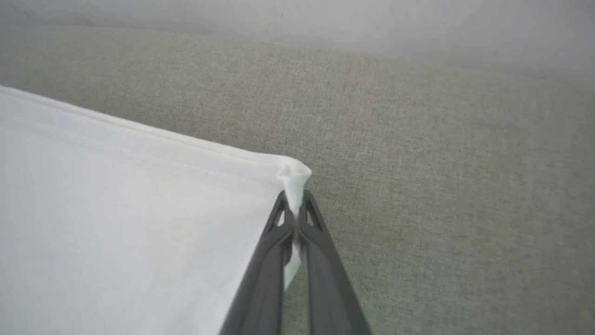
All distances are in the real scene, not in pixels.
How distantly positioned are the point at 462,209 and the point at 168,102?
0.23 meters

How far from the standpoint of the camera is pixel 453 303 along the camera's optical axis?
129 mm

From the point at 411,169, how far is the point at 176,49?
8.86 inches

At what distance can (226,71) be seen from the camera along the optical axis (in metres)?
0.20

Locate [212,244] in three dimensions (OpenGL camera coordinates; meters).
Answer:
(-0.050, -0.046, -0.134)

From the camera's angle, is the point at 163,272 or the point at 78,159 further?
the point at 78,159

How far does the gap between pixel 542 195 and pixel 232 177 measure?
0.21m

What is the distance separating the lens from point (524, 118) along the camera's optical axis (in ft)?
0.56

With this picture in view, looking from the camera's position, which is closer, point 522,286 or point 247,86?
point 522,286

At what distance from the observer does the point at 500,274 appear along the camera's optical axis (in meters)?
0.13

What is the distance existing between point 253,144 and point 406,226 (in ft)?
0.39

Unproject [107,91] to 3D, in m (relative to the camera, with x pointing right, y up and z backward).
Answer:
(-0.166, 0.065, -0.194)

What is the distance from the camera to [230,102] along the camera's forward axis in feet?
0.60

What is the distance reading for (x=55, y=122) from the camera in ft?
0.54

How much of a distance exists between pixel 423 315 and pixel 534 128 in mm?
161

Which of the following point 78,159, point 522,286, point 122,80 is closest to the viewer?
point 522,286

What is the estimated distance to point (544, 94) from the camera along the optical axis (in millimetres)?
177

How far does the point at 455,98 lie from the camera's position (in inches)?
6.96

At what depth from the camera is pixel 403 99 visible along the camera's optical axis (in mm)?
178

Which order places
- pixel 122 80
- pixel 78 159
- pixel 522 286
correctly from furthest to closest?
pixel 122 80 > pixel 78 159 > pixel 522 286

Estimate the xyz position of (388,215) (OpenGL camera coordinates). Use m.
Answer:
(0.059, -0.031, -0.147)

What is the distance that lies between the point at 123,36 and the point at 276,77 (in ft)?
0.55
